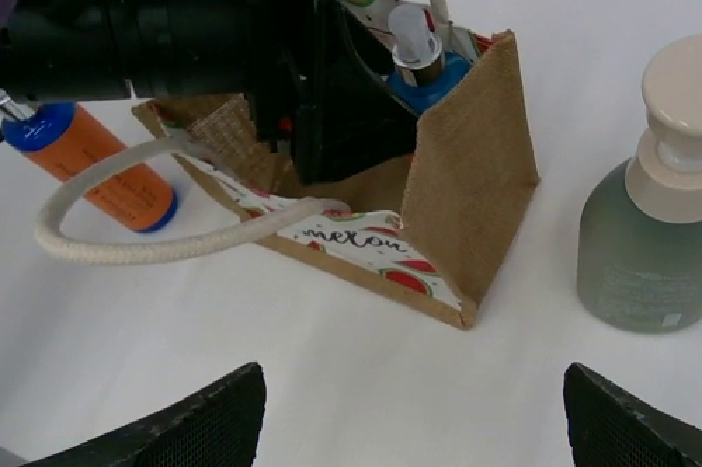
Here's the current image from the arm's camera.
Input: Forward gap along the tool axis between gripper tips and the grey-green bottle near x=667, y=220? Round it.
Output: Close to 11 centimetres.
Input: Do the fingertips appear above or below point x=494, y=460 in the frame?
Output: In the frame, the fingertips are above point x=494, y=460.
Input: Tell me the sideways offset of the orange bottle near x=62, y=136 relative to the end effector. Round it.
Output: Maybe 26 centimetres left.
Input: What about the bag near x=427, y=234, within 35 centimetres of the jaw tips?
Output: Yep.
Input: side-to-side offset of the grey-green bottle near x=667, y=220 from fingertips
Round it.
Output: From here, 12 centimetres right.
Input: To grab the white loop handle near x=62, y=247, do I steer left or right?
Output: That's left.
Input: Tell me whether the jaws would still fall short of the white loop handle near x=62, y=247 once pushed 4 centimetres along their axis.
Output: Yep.
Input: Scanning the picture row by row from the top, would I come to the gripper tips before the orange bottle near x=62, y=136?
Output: Nope.
